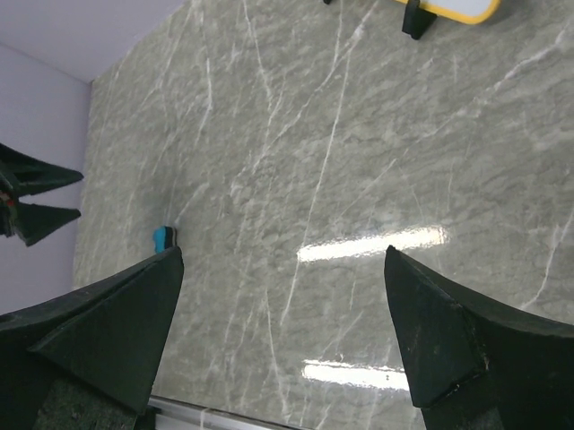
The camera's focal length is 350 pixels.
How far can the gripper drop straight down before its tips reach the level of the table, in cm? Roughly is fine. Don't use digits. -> Twenty-one centimetres
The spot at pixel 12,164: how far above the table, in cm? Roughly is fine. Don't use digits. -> Twenty-two centimetres
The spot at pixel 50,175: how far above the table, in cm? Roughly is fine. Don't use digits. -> Eighteen centimetres
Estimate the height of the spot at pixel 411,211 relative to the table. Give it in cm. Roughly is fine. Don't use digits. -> Zero centimetres
